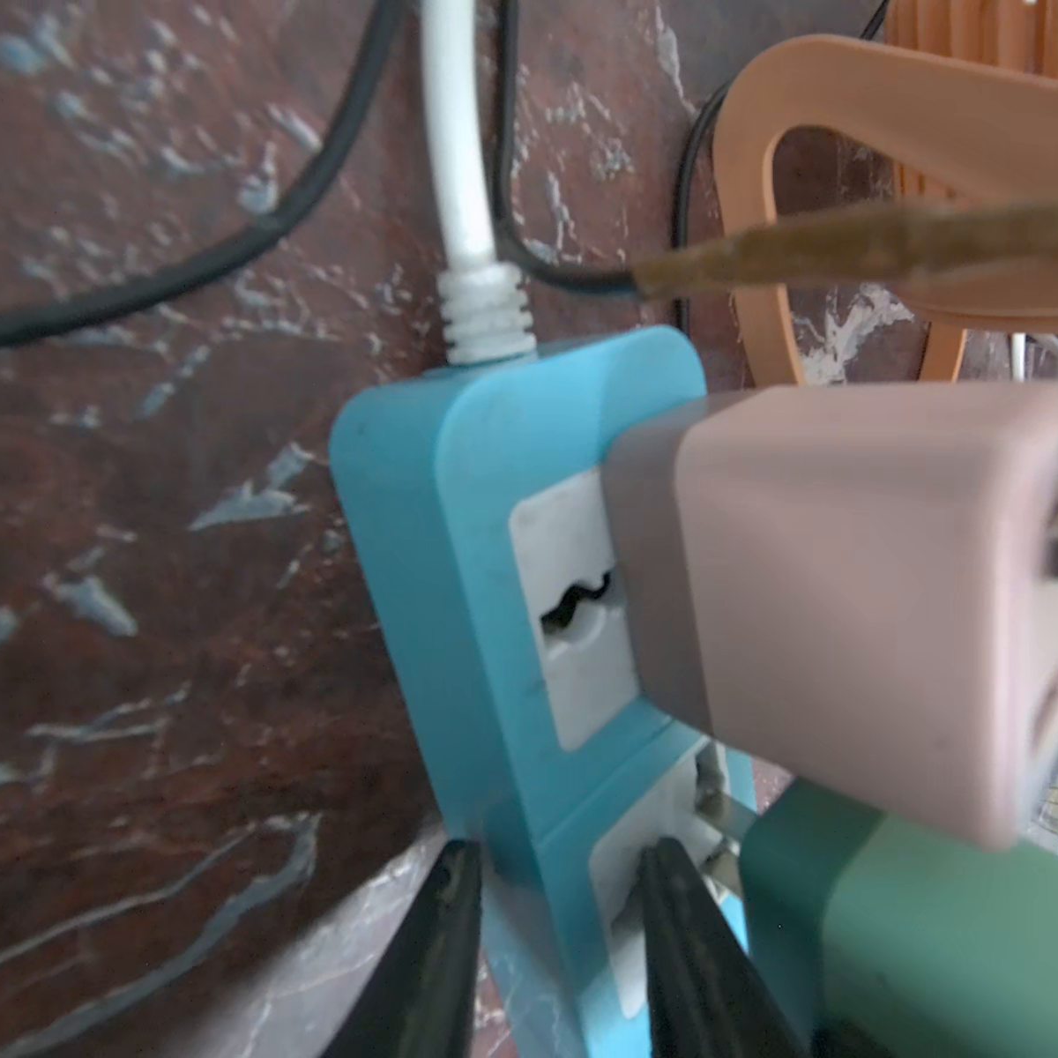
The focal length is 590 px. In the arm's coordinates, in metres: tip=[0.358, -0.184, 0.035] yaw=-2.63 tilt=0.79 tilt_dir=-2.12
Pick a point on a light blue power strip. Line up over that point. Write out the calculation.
Light blue power strip: pixel (456, 443)
Spot straight below the gripper: (556, 863)
Error right in the picture ≈ -0.023 m
Error up in the picture ≈ 0.062 m
Picture right, in the arm's axes = (cos(yaw), sin(yaw)) = (cos(-2.63), sin(-2.63)) = (-0.872, -0.490)
Picture up, in the arm's axes = (-sin(yaw), cos(yaw)) = (0.490, -0.872)
Move = error right · picture right + error up · picture up = -0.023 · (-0.872, -0.490) + 0.062 · (0.490, -0.872) = (0.050, -0.043) m
Goal = tip + move = (0.358, -0.184) + (0.050, -0.043) = (0.408, -0.227) m
Length of the move = √(0.050² + (-0.043)²) = 0.066 m
Lined up already (within 0.02 m)? 0.066 ≥ 0.02, so no
